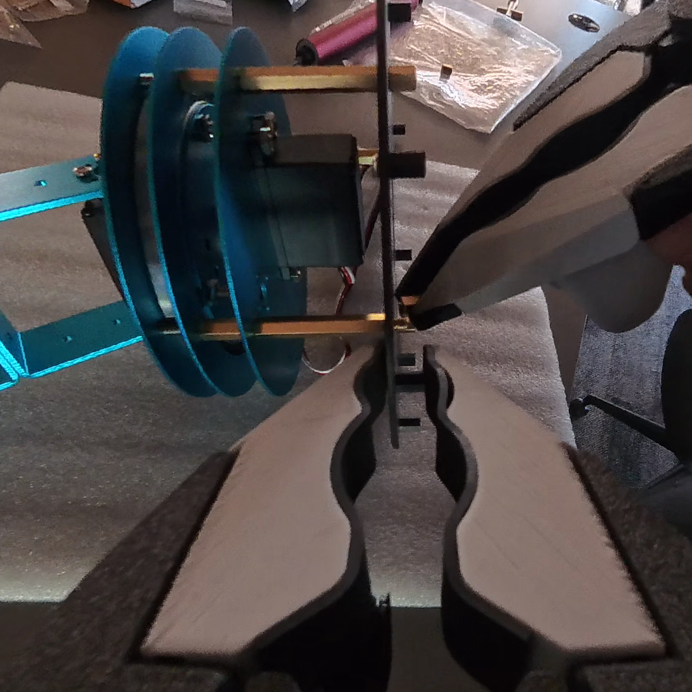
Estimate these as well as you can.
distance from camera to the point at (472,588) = 66 millimeters
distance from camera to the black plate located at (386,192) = 120 millimeters
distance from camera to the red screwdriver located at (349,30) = 428 millimeters
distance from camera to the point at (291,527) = 79 millimeters
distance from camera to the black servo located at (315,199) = 176 millimeters
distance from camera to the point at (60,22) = 403 millimeters
